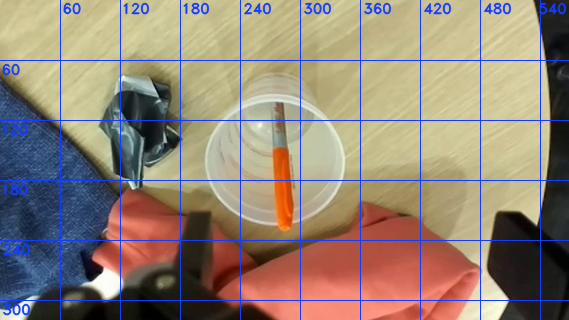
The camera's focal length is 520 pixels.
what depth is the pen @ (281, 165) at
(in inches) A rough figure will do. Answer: 15
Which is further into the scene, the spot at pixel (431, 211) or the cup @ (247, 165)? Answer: spot at pixel (431, 211)
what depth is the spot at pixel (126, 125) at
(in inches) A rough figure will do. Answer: 16
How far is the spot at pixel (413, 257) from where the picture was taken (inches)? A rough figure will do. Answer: 18
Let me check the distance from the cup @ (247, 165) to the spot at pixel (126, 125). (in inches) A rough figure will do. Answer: 4
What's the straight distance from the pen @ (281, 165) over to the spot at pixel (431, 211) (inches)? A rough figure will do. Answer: 7
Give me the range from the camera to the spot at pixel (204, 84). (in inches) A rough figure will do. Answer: 17
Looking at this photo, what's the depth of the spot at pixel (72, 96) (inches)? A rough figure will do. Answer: 17
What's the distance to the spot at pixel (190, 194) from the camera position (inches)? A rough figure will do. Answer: 19
